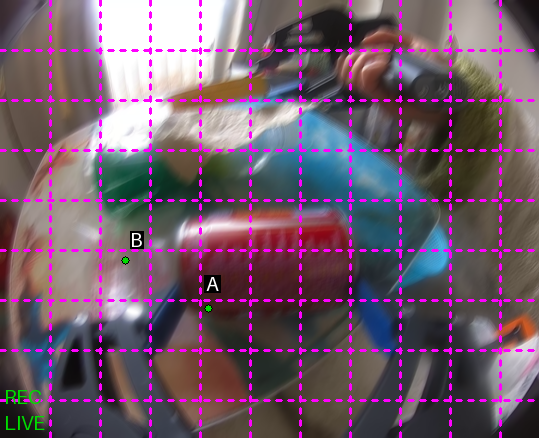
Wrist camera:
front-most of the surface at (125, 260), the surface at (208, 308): the surface at (208, 308)
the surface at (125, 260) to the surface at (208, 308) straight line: 10.6 cm
